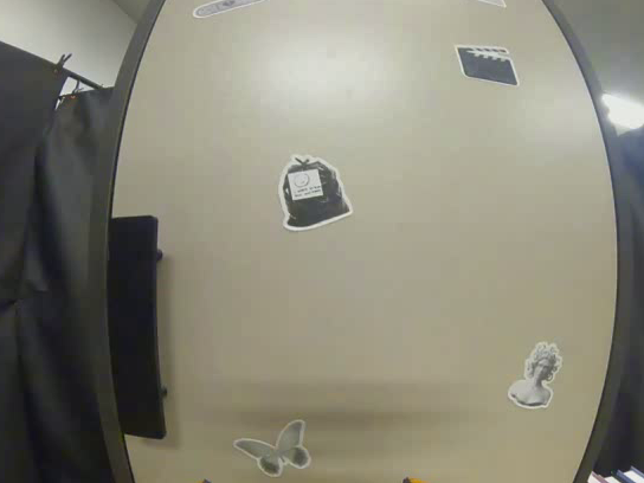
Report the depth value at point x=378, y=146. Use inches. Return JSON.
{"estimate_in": 9.6}

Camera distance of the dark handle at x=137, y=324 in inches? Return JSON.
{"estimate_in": 8.3}

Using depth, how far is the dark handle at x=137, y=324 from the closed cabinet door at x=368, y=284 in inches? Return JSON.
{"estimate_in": 5.6}

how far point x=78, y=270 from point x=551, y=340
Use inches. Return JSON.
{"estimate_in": 43.6}

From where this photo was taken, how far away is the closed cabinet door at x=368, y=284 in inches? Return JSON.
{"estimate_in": 9.1}

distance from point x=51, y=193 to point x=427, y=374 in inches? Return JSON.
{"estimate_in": 49.9}

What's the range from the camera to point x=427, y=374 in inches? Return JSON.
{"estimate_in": 8.7}

